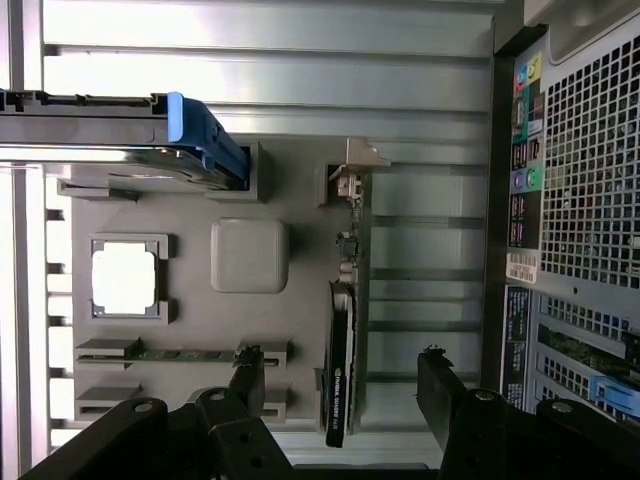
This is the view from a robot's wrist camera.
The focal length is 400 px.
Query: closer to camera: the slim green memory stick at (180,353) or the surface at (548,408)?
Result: The surface at (548,408) is in front.
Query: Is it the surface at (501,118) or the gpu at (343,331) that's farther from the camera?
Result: The surface at (501,118) is farther.
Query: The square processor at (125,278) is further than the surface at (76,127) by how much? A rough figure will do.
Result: 0.14 m.
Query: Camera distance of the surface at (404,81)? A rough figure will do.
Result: 0.29 m or so.
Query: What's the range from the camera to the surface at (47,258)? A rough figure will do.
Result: I'd estimate 0.29 m.
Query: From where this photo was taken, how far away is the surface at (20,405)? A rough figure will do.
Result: Roughly 0.30 m from the viewpoint.
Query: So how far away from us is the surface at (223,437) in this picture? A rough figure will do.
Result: I'd say 0.08 m.
